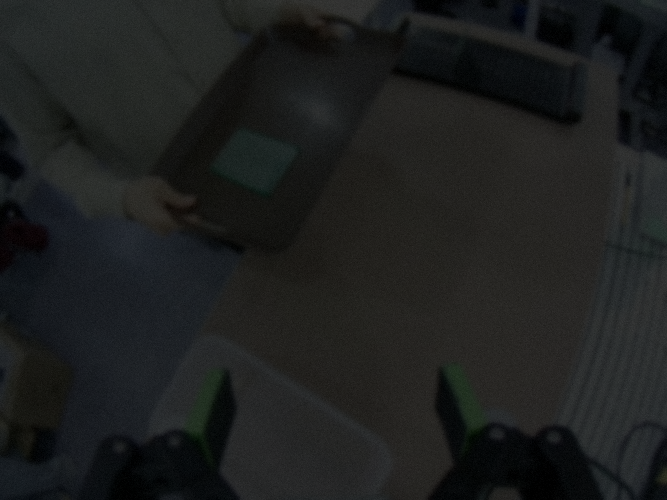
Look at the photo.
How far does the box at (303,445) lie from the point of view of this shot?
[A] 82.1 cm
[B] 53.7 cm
B
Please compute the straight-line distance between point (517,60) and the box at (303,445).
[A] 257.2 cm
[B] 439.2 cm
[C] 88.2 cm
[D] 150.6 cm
C
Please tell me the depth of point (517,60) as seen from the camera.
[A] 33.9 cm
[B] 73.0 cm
B
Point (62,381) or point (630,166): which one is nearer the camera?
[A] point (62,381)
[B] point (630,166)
B
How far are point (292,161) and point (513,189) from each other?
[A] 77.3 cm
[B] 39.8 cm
B
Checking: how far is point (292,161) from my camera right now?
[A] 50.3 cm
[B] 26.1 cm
A
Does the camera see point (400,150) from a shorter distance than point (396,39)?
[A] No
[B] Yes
A
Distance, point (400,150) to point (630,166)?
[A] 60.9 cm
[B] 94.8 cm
A
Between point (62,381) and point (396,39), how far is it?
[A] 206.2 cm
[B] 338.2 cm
A
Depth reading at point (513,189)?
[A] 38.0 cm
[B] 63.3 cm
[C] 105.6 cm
B
